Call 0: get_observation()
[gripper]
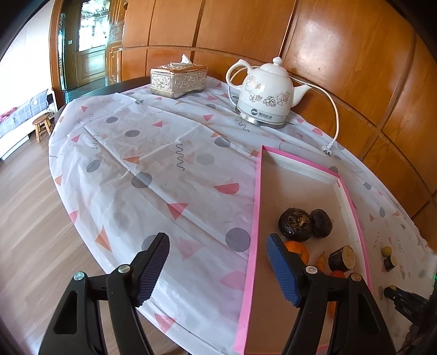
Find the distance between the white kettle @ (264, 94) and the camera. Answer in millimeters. 349 mm
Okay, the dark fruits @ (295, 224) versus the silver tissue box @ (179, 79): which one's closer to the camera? the dark fruits
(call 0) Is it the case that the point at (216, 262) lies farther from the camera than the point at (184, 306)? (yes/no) yes
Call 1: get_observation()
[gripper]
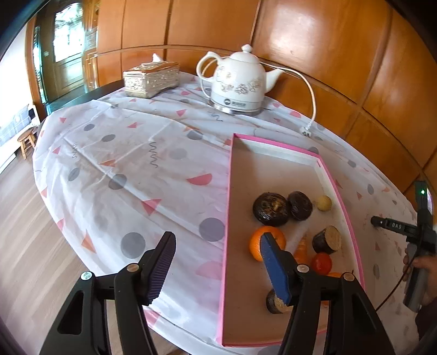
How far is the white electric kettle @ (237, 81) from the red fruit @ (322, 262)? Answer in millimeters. 399 mm
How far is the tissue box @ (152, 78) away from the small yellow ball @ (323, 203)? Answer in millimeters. 529 mm
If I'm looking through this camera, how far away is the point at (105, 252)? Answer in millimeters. 157 mm
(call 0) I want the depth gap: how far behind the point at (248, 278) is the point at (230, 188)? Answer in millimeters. 96 mm
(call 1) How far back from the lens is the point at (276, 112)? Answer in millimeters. 461 mm
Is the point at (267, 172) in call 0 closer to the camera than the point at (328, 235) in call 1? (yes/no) no
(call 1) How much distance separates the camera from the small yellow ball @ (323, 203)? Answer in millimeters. 222 mm
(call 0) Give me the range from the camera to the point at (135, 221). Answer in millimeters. 177 mm
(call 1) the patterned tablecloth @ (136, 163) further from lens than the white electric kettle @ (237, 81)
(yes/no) no
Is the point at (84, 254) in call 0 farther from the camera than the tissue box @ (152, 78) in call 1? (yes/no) no
